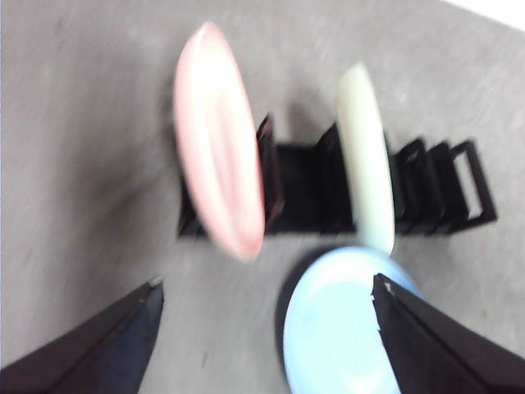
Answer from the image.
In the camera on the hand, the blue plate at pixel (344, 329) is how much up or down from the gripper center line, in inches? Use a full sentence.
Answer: Seen from the wrist camera, the blue plate at pixel (344, 329) sits off the gripper axis vertically, at 8.5 inches down.
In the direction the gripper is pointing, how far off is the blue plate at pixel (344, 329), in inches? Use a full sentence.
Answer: Ignoring sideways offset, the blue plate at pixel (344, 329) is ahead of the fingertips along the gripper's axis by 9.3 inches.
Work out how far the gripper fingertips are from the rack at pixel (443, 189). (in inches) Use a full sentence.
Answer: The gap between the jaw tips and the rack at pixel (443, 189) is about 17.3 inches.
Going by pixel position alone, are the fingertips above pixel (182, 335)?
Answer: Yes.
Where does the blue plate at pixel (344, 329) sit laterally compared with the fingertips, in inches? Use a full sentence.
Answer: To be in line with the blue plate at pixel (344, 329), the fingertips should slide 3.3 inches right.
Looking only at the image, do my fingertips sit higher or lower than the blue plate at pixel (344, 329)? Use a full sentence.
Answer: In the image, the fingertips appear higher than the blue plate at pixel (344, 329).
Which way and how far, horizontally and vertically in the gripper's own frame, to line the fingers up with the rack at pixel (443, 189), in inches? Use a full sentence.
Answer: In the tool frame, pointing the fingers straight at the rack at pixel (443, 189) calls for a shift of 9.0 inches right and 3.6 inches down.
